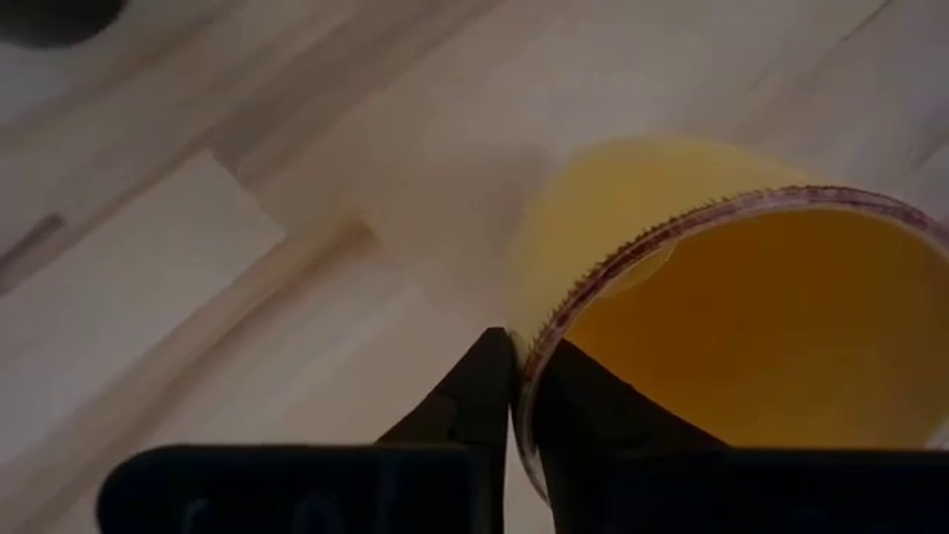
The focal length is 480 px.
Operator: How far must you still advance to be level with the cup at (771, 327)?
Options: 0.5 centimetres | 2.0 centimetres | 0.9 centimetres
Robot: 2.0 centimetres
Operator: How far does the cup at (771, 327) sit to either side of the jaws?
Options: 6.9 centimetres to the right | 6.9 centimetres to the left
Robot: 6.9 centimetres to the right
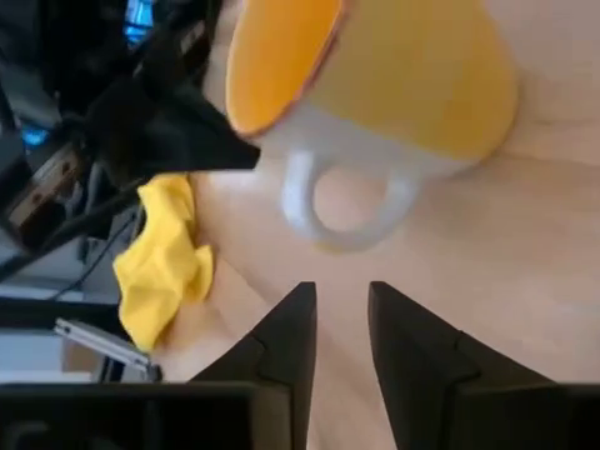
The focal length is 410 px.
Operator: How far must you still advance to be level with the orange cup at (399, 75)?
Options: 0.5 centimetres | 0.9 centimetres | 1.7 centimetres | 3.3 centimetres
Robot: 3.3 centimetres
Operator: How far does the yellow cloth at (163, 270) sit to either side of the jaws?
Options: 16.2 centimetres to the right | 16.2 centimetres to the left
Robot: 16.2 centimetres to the left
